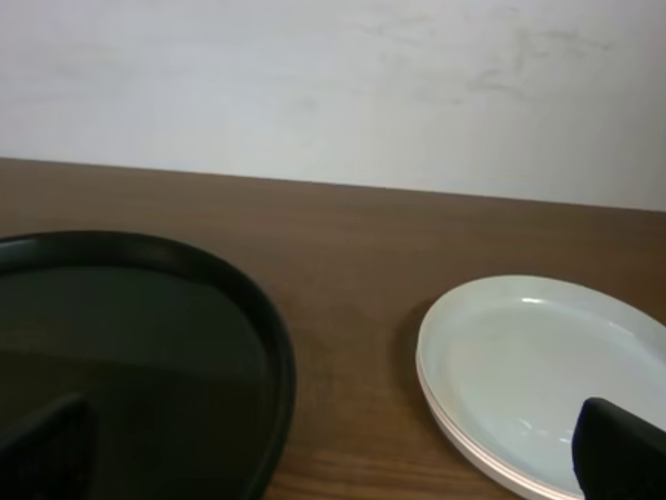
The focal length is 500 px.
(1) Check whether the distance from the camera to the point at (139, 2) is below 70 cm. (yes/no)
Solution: yes
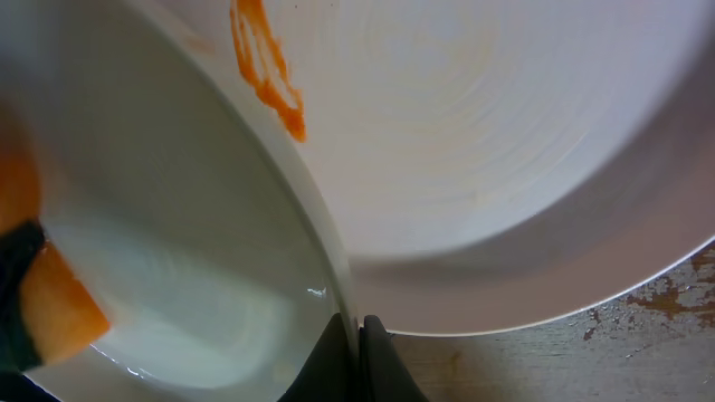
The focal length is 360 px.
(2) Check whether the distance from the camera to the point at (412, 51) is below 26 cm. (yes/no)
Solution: yes
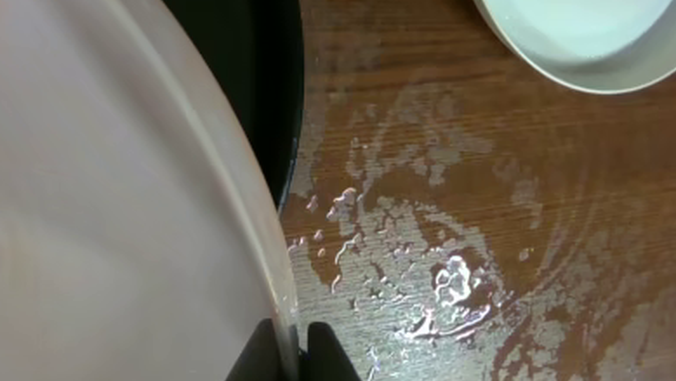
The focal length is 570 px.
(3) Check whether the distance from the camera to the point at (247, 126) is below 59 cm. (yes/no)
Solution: yes
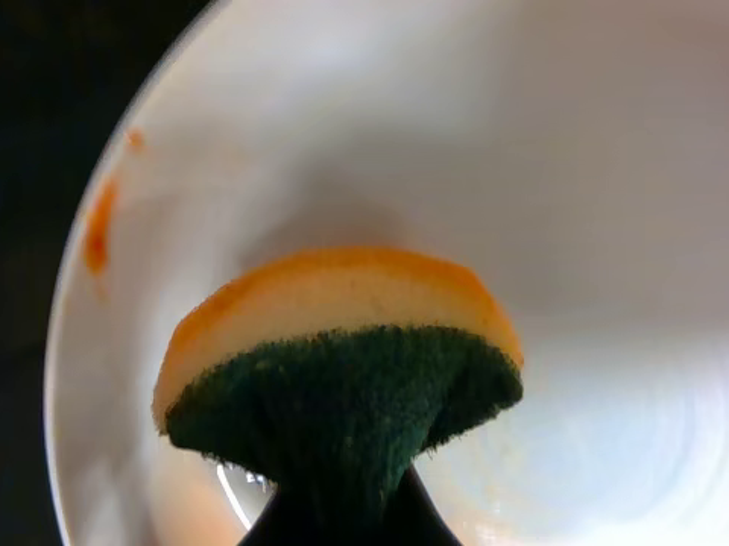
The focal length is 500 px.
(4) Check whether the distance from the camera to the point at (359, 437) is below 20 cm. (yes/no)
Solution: yes
